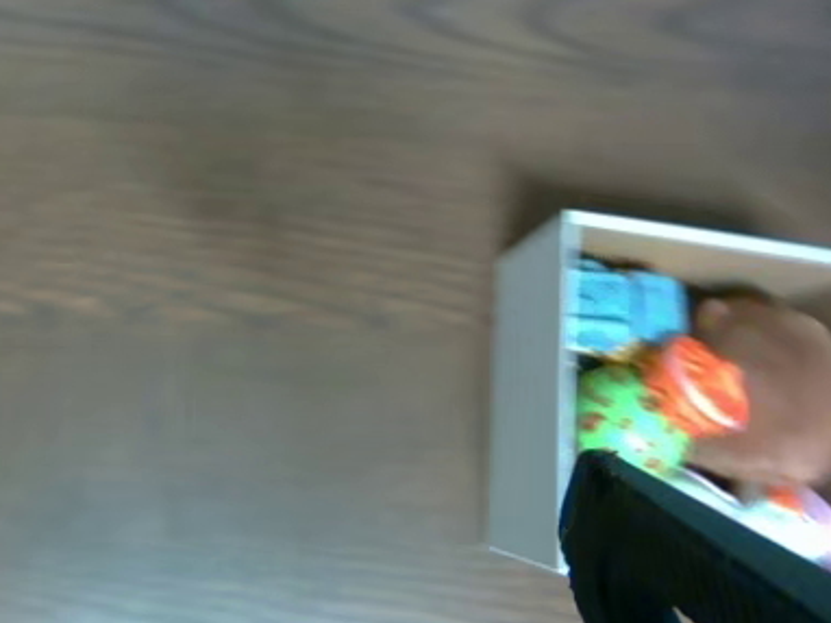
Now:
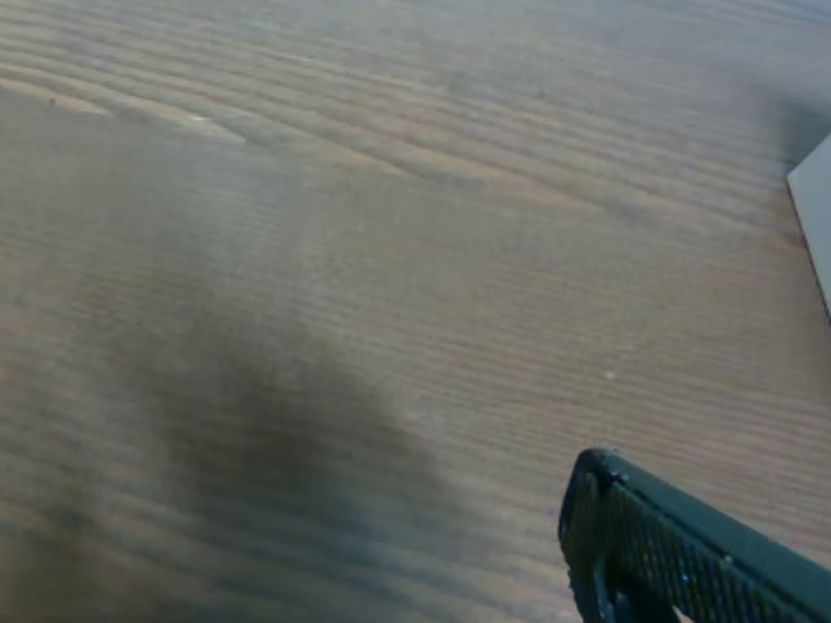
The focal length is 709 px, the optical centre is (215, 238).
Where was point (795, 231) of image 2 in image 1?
[492, 312]
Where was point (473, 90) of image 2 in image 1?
[282, 223]
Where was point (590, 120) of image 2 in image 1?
[367, 234]
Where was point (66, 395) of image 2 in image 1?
[44, 531]
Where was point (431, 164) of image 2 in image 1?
[249, 307]
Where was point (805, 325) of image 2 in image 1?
[477, 393]
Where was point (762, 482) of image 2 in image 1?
[422, 509]
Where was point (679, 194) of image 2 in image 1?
[419, 295]
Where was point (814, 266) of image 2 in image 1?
[496, 343]
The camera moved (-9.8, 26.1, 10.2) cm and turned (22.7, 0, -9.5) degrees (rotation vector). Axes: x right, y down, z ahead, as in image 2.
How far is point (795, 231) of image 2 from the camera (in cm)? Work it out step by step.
Match in image 1: (492, 312)
Lens distortion: too large to triangulate
Depth by eye: about 31.2 cm
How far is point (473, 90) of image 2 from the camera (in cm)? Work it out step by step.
Match in image 1: (282, 223)
Lens distortion: small
With the camera's turn undone = (282, 223) rotated by (-22.7, 0, 9.5) degrees = (264, 528)
Parallax in y = 528 - 90 = 438 px
Pixels from centre = 528 - 238 = 290 px
Depth = (focal length * move down - pixels from centre * move ahead) / parallax = (709 * 26.1 - 290 * 10.2) / 438 = (18504.9 - 2958) / 438 = 15546.9 / 438 = 35.5 cm
